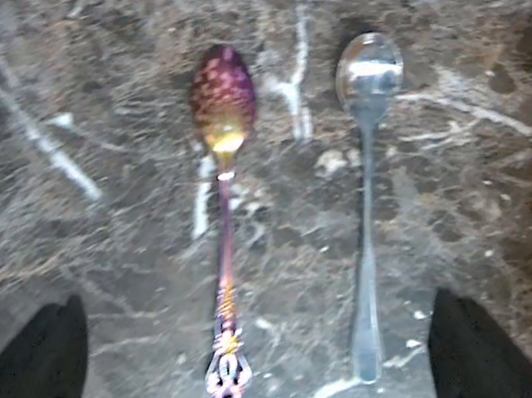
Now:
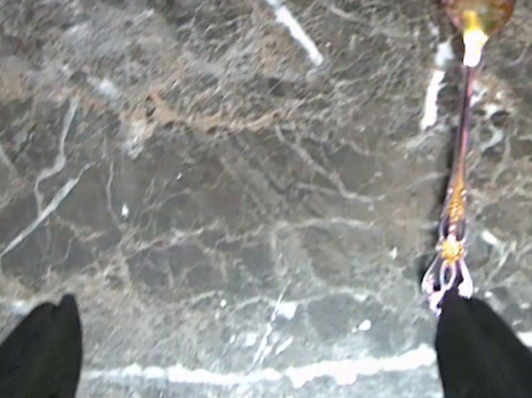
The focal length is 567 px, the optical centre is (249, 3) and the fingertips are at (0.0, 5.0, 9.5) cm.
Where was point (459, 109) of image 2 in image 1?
[223, 215]
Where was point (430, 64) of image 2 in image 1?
[196, 178]
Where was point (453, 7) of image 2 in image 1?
[209, 124]
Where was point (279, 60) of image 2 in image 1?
[59, 202]
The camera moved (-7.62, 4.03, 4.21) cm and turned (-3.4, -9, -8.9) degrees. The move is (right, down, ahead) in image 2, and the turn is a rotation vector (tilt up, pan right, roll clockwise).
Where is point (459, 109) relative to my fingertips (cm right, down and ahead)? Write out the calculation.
Match in image 1: (223, 215)
Lens distortion: small
Without the rotation = (223, 215) rotated by (3.4, 9, 8.9) degrees = (282, 178)
Parallax in x = 282 - 459 = -177 px
Pixels from centre = 282 - 249 = 33 px
Depth = (focal length * move right - pixels from centre * move ahead) / parallax = (567 * (-7.62) - 33 * 4.21) / (-177) = (-4320.54 - 138.93) / (-177) = -4459.47 / (-177) = 25.2 cm
Right of the camera ~ 9.4 cm
Down from the camera ~ 4.5 cm
From the fingertips = (right, down, depth) - fingertips = (9.4, 4.5, 25.2) - (0.0, 5.0, 9.5) = (9.4, -0.5, 15.7) cm
Between the fingers? no
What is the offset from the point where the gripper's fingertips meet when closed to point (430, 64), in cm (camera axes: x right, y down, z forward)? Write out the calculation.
Match in image 1: (196, 178)
Lens distortion: small
Without the rotation = (196, 178) rotated by (3.4, 9, 8.9) degrees = (262, 138)
Parallax in x = 262 - 430 = -168 px
Pixels from centre = 262 - 249 = 13 px
Depth = (focal length * move right - pixels from centre * move ahead) / parallax = (567 * (-7.62) - 13 * 4.21) / (-168) = (-4320.54 - 54.73) / (-168) = -4375.27 / (-168) = 26.0 cm
Right of the camera ~ 8.4 cm
Down from the camera ~ 2.6 cm
From the fingertips = (right, down, depth) - fingertips = (8.4, 2.6, 26.0) - (0.0, 5.0, 9.5) = (8.4, -2.4, 16.5) cm
Between the fingers? no
